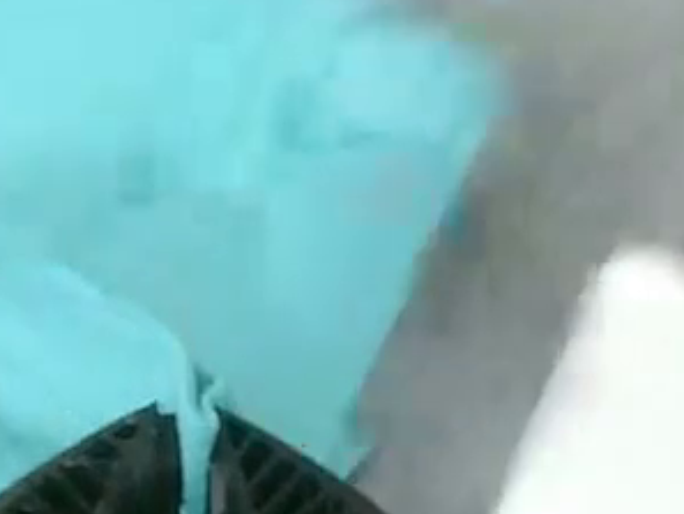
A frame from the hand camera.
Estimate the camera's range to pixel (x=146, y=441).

Pixel (x=146, y=441) is at a depth of 12.5 cm.

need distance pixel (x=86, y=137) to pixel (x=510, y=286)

Measured point to point, pixel (x=86, y=137) and pixel (x=510, y=286) are 11.5 cm apart.

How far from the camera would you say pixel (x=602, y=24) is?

Relative to the camera, pixel (x=602, y=24) sits at a depth of 28.1 cm.

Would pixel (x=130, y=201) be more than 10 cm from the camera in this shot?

Yes.

